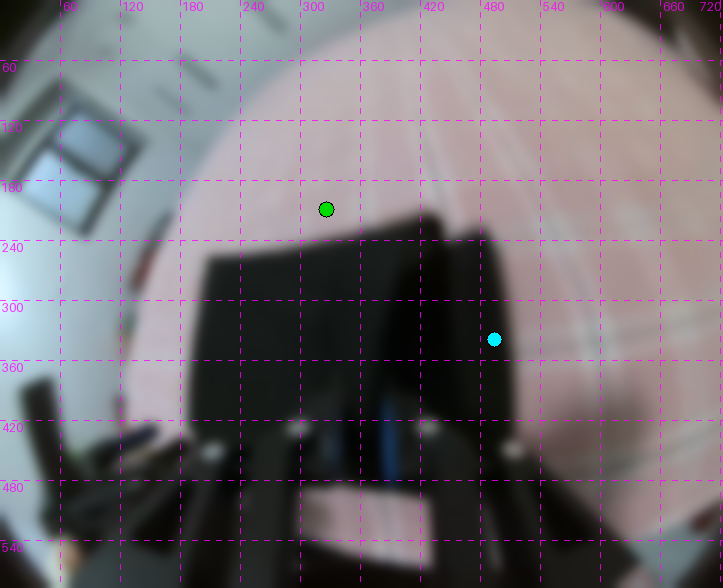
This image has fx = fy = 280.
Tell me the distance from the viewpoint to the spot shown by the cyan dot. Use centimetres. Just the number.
17.1
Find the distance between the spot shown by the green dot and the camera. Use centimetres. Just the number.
32.7
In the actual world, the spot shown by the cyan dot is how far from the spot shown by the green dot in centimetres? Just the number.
24.6
